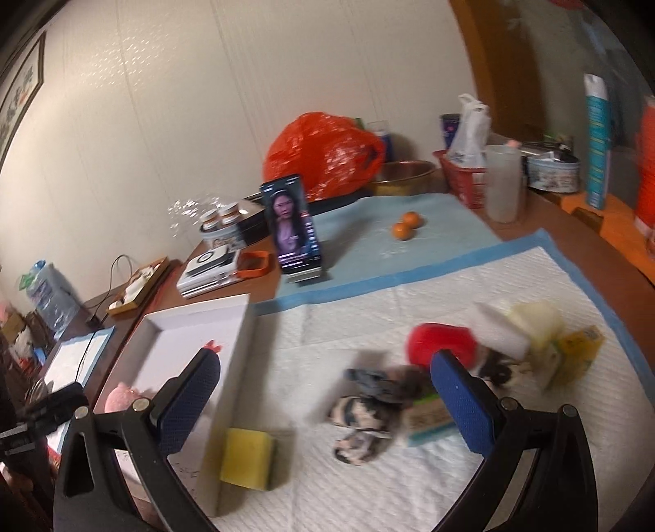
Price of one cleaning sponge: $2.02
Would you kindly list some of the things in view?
Phone, plastic bags, white tray, yellow sponge, absorbent pad, gripper jaws

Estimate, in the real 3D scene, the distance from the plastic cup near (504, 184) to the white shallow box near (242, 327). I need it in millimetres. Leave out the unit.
490

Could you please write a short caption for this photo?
A robot's grippers reach over a cluttered table covered with a quilted pad.

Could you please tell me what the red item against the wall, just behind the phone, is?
A red plastic bag

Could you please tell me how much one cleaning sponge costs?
One cleaning sponge costs $2.02.

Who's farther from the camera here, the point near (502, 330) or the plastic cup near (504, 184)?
plastic cup

